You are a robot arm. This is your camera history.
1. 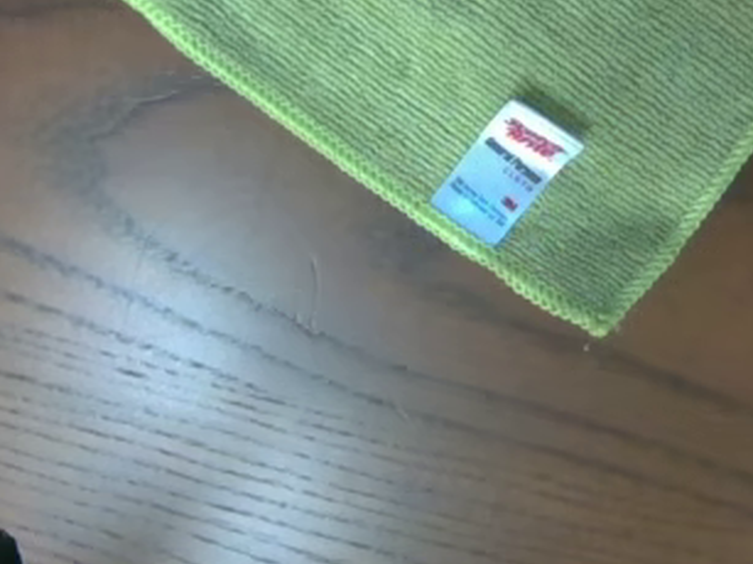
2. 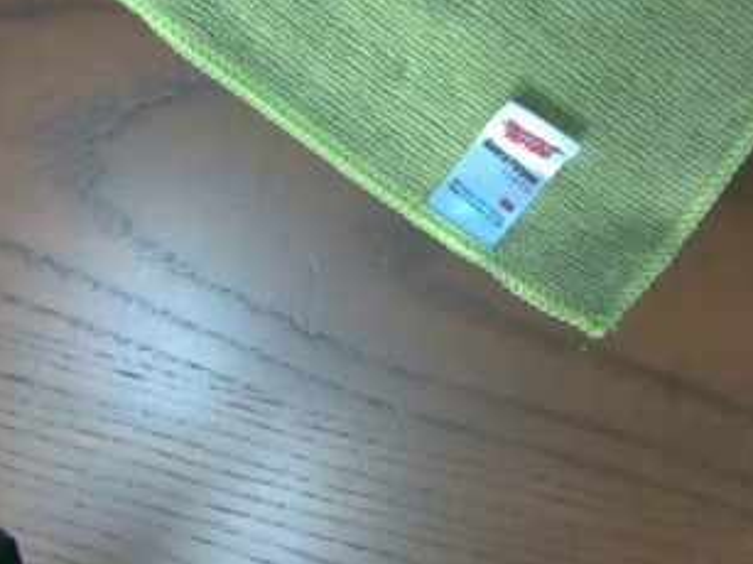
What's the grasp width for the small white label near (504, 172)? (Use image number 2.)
2.1 cm
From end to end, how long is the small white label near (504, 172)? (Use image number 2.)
3.5 cm
